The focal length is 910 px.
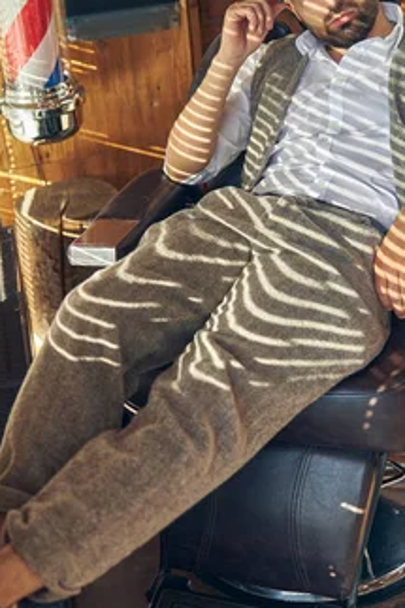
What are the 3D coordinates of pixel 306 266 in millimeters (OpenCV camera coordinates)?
(175, -63, 1536)

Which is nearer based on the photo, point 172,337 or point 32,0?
point 172,337

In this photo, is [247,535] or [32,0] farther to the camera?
[32,0]

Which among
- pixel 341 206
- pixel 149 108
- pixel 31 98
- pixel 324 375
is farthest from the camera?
pixel 149 108

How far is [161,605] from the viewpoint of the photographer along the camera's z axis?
154 cm

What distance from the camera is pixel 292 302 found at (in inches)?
58.5

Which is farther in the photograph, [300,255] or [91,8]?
[91,8]

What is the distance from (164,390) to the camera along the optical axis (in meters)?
1.34

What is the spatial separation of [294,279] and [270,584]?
1.72ft

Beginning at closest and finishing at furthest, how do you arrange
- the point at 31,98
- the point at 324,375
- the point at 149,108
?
1. the point at 324,375
2. the point at 31,98
3. the point at 149,108

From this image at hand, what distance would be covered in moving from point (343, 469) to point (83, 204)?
962 mm

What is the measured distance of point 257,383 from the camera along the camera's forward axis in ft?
4.49

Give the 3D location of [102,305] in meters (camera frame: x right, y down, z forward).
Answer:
(-0.17, 0.00, 1.53)

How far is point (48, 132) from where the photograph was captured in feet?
6.80

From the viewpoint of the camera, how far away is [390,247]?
1.56 m

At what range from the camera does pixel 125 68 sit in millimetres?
2349

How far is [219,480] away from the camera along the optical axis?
1.30 metres

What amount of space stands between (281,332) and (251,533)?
36 centimetres

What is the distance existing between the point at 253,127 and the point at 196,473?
86 cm

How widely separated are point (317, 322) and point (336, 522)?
33 cm

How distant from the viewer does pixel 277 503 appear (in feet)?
4.91

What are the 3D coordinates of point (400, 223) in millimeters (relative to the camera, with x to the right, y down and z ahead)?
(344, -140, 1581)

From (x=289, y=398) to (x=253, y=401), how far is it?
60 mm
